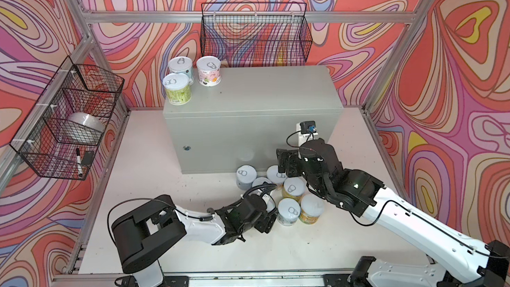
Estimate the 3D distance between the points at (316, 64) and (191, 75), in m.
0.599
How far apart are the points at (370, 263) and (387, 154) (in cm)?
62.4
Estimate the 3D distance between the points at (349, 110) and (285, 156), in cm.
77.4
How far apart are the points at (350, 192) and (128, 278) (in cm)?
68.5
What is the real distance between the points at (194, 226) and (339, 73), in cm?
95.5
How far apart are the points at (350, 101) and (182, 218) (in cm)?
109.2
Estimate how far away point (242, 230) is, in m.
0.699
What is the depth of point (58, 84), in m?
0.762
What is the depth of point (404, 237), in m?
0.469
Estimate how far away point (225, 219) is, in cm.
66.7
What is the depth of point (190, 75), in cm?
78.9
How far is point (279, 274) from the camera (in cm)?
78.4
